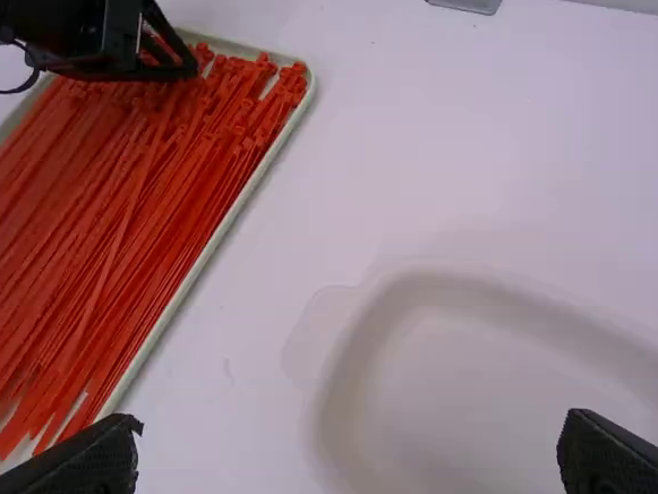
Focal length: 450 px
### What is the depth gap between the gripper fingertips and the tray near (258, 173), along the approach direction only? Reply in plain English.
Along the tool axis, the tray near (258, 173) sits beyond the tool tip by 10.2 inches.

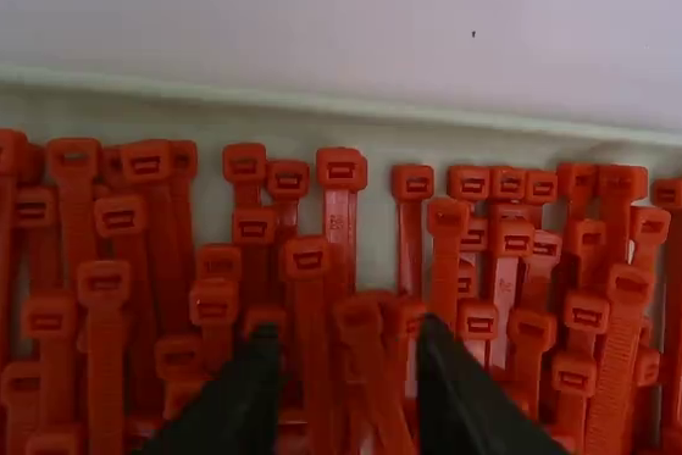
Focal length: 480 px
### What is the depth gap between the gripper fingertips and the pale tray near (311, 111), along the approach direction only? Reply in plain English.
Along the tool axis, the pale tray near (311, 111) sits beyond the tool tip by 1.2 inches.

